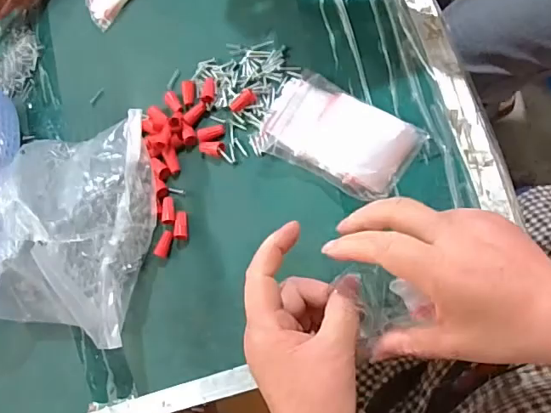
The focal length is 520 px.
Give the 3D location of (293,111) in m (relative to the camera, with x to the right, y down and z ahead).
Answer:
(0.012, -0.074, 0.402)

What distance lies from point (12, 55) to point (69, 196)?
0.314 metres

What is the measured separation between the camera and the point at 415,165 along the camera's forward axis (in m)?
0.371

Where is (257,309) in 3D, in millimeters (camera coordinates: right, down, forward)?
(-11, 60, 302)

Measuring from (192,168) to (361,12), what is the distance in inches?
7.60

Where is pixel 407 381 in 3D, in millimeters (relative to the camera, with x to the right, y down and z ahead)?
(139, 187, 521)

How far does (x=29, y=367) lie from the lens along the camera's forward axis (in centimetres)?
49.1

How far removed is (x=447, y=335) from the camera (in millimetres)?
272

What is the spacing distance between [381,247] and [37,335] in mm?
394

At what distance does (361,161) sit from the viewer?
0.364 m

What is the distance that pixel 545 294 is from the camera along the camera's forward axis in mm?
248

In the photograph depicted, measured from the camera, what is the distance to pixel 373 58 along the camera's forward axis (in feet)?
1.328

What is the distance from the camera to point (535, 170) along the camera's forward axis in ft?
3.347

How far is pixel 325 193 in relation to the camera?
0.388 m

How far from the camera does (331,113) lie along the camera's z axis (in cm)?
38.4
